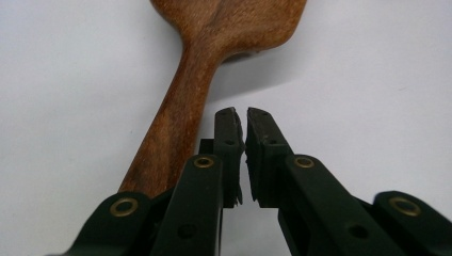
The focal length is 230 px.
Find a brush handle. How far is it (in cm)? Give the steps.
Pixel: (166, 147)
Opposite edges: (157, 115), (197, 133)
Size in the image = sqrt((197 - 157)^2 + (133 - 115)^2) = 44 px
True size: about 2.0 cm
Depth = focal length * true size / size in the image = 230 * 2.0 / 44 = 10.5 cm
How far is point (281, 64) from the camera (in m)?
0.146
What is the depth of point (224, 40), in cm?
10.9
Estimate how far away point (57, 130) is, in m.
0.124
